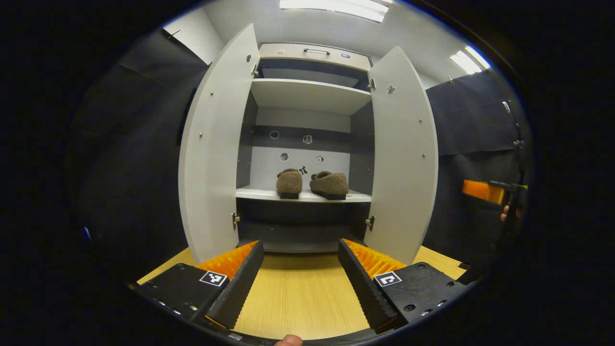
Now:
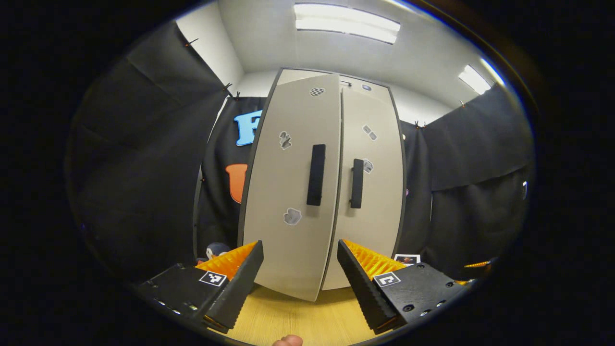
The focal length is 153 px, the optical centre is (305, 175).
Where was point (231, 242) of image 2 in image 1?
hidden
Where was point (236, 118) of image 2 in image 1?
hidden
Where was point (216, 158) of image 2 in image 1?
hidden
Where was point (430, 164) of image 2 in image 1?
hidden
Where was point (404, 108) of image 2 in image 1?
hidden
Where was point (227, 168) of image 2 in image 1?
hidden
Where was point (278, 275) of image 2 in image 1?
hidden
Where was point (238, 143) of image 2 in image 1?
hidden
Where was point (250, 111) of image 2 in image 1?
hidden
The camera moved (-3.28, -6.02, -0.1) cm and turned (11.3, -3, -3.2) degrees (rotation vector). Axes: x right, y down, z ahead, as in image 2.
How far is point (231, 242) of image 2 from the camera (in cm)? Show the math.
Match in image 1: hidden, so can't triangulate
Depth by eye ≈ 77.9 cm
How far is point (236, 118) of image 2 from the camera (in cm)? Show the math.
Match in image 1: hidden, so can't triangulate
Depth by eye ≈ 94.8 cm
